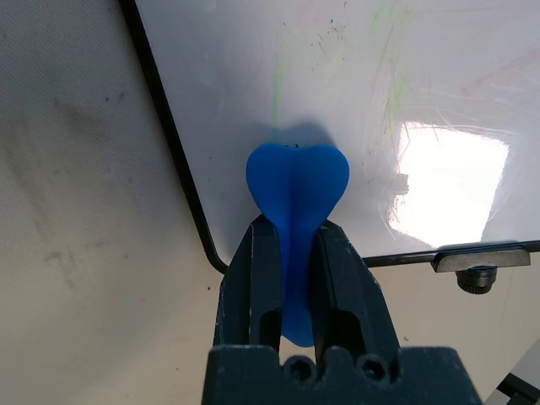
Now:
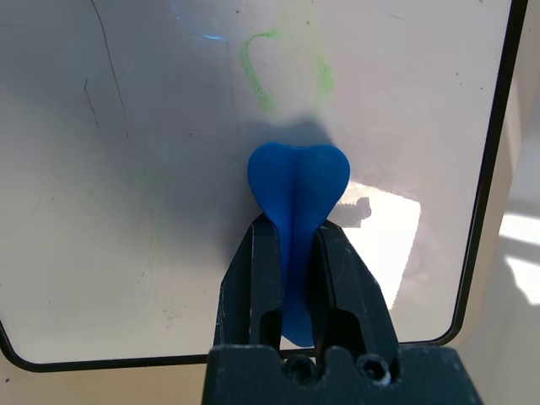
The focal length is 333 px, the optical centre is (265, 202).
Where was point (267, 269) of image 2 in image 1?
on the gripper
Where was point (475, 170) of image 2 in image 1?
out of view
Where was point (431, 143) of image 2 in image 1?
out of view
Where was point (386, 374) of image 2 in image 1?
on the gripper
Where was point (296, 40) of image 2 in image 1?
out of view
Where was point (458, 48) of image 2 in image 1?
out of view
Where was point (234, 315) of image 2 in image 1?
on the gripper
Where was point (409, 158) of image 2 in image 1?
out of view
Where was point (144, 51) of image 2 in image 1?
out of view
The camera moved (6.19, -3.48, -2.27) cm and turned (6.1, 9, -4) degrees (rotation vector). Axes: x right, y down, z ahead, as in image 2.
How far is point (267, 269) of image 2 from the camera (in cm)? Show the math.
Match in image 1: it moves with the camera, so can't triangulate
Depth ≈ 8.7 cm
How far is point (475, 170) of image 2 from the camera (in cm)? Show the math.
Match in image 1: out of view, so can't triangulate
Depth ≈ 13.0 cm
